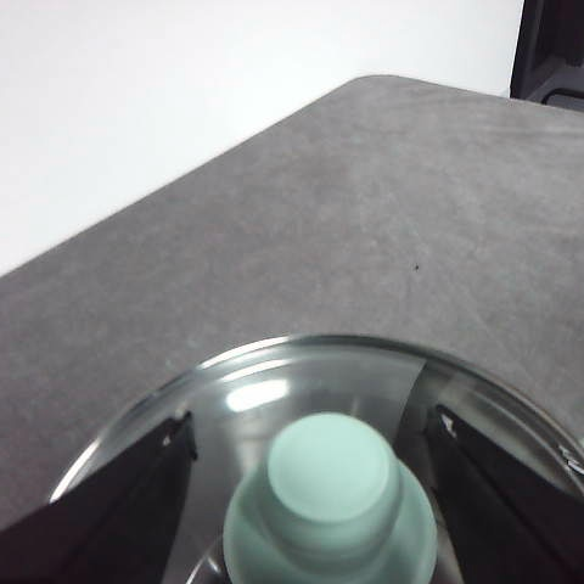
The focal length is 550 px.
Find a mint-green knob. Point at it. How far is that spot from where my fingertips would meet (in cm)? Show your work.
Where the fingertips would meet: at (315, 425), depth ≈ 12.3 cm
Mint-green knob: at (330, 510), depth ≈ 11.2 cm
Forward = object depth − fingertip depth = 11.2 − 12.3 = -1.1 cm
Right of the fingertips ≈ 0.3 cm
Down from the fingertips ≈ 1.4 cm
Total distance = √(forward² + right² + down²) = √((-1.1)² + 0.3² + 1.4²) = 1.8 cm
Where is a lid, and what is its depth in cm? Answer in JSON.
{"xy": [251, 389], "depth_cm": 20.1}
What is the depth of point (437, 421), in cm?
11.0
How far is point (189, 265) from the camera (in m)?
0.48
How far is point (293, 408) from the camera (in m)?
0.20
